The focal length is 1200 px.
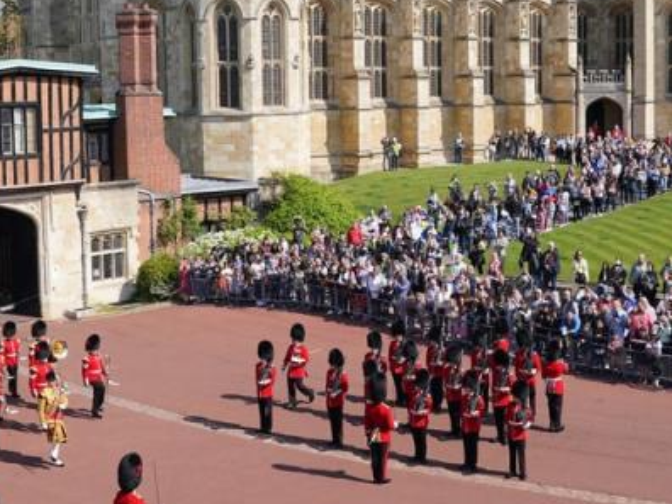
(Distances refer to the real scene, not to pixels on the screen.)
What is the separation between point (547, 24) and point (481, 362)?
37.0 meters

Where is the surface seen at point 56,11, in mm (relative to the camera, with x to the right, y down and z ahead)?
(-11275, -9724, 47977)

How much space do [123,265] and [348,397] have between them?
11127 millimetres

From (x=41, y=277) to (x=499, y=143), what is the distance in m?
24.8

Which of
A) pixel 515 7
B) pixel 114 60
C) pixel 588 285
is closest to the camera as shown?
pixel 588 285

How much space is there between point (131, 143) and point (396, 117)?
19896 mm

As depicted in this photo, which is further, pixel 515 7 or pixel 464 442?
pixel 515 7

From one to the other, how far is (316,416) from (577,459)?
4521 mm

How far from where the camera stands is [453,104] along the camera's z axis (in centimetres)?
4974

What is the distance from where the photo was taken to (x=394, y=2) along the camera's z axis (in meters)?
47.8

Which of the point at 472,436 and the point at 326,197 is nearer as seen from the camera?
the point at 472,436

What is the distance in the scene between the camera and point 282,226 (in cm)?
3384

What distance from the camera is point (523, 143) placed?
160 feet

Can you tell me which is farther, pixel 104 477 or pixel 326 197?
pixel 326 197

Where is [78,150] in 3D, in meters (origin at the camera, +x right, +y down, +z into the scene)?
(-6.25, -2.48, 29.18)

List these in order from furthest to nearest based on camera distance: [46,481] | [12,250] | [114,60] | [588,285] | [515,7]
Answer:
[515,7] → [114,60] → [12,250] → [588,285] → [46,481]

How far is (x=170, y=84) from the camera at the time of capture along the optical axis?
41.0 meters

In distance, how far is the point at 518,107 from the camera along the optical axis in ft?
167

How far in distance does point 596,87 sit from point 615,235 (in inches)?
845

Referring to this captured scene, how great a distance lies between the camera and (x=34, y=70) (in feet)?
91.1

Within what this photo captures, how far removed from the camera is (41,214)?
28.6m

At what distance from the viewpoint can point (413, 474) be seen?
17066 mm

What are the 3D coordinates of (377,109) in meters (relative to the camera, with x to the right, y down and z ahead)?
(1.66, -5.70, 47.75)
